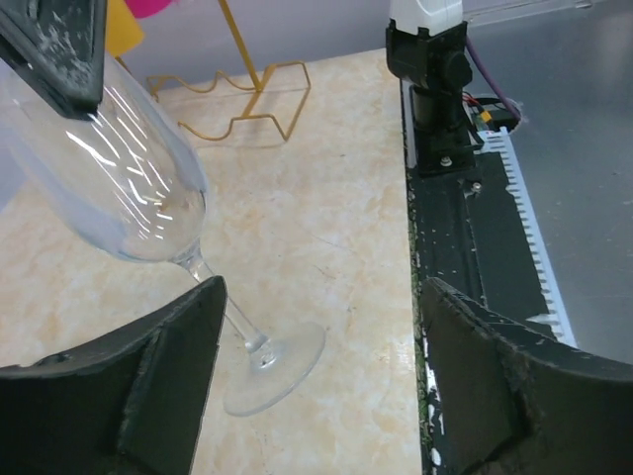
Should the TCP slide left or right to align with the stem at pixel (233, 317)?
left

